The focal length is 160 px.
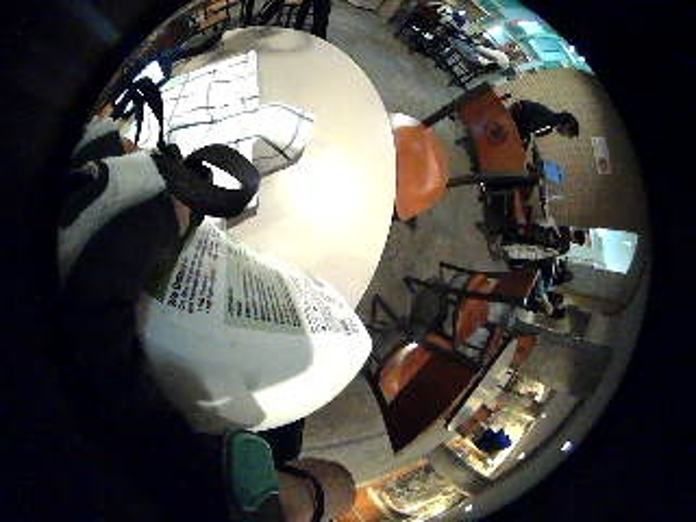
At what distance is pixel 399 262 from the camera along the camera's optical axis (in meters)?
1.118

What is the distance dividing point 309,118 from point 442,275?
1365 millimetres

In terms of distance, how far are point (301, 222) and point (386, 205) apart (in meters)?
0.119

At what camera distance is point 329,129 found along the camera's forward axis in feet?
0.619

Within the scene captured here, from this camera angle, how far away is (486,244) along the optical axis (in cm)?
157.2

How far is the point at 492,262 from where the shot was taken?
1666mm

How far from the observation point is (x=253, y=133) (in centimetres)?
12.4

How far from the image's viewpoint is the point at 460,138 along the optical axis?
4.200ft

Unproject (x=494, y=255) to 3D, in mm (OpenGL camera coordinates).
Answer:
(1698, -49, -1580)

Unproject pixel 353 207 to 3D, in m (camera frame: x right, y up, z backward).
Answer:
(0.000, 0.057, -0.211)

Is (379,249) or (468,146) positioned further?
(468,146)

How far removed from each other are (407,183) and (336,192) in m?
0.474

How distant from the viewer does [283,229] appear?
182 mm

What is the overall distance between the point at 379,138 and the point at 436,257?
1235 millimetres

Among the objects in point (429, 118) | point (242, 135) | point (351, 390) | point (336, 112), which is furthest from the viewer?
point (351, 390)

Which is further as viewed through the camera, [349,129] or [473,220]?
[473,220]

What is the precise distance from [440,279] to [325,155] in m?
1.320

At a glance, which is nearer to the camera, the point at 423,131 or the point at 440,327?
the point at 423,131

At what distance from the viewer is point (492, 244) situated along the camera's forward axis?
1.554 m

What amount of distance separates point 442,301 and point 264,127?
1417 millimetres

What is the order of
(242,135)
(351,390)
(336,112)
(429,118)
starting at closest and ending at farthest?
(242,135) < (336,112) < (429,118) < (351,390)

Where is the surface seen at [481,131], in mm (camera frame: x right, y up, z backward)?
(499, 468, -431)

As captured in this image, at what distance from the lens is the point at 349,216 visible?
210 millimetres
